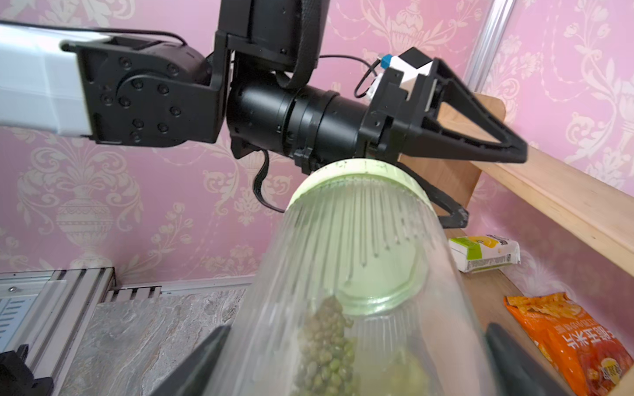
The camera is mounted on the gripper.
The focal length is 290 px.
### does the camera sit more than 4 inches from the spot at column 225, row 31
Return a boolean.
True

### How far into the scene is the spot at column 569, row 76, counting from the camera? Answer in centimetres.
46.4 centimetres

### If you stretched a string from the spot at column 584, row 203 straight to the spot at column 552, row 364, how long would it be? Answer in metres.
0.224 metres

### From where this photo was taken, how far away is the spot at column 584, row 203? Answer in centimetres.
26.2 centimetres

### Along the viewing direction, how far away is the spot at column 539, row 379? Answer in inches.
2.7 inches

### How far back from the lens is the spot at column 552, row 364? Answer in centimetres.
36.2 centimetres

